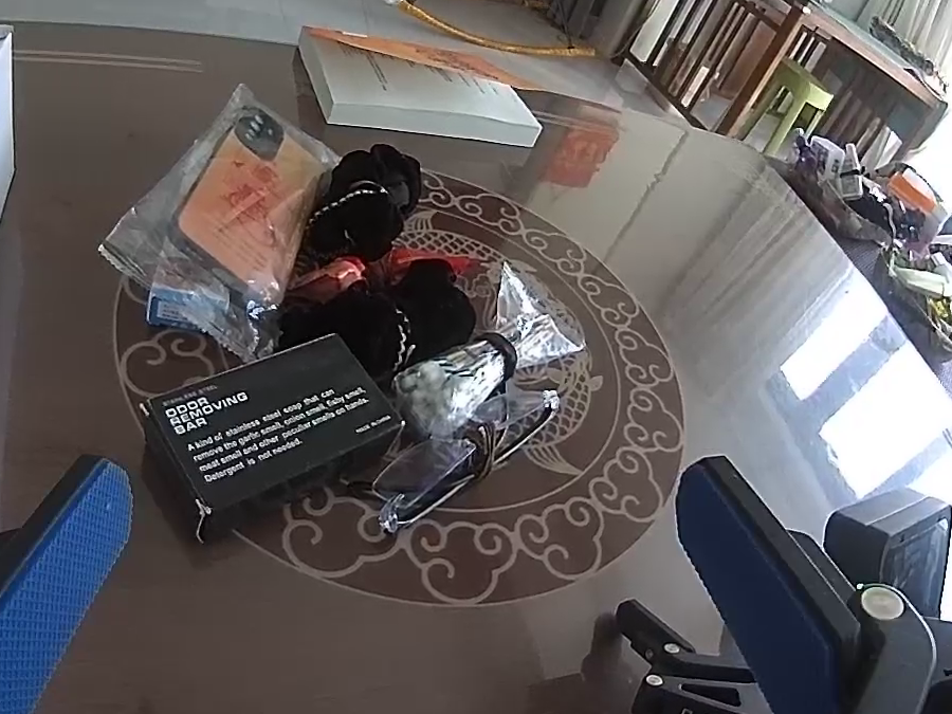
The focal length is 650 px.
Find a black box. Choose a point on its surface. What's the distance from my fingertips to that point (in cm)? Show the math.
Where the fingertips would meet: pixel (398, 446), depth ≈ 13.1 cm
Black box: pixel (266, 432), depth ≈ 26.8 cm
Ahead = object depth − fingertip depth = 26.8 − 13.1 = 13.7 cm
Right of the fingertips ≈ -5.6 cm
Down from the fingertips ≈ 3.1 cm
Total distance = √(ahead² + right² + down²) = √(13.7² + (-5.6)² + 3.1²) = 15.1 cm
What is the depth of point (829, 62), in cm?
283.4
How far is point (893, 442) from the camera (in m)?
0.472
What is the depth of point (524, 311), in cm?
38.8
